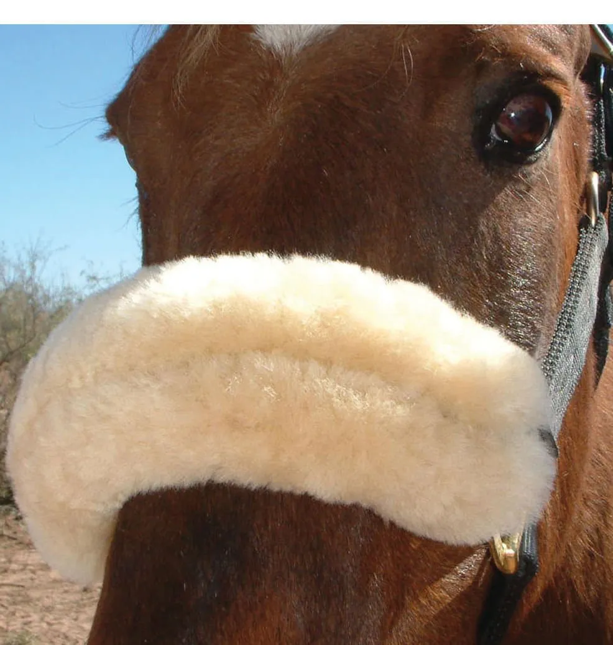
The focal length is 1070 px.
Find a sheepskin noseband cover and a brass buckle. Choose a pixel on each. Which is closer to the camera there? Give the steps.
Sheepskin noseband cover: pixel (278, 402), depth ≈ 45.8 cm
Brass buckle: pixel (506, 552), depth ≈ 52.2 cm
Comparison: 45.8 < 52.2
Closer to the camera: sheepskin noseband cover
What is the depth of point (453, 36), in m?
0.54
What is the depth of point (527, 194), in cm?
55.1
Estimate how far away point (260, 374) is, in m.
0.46
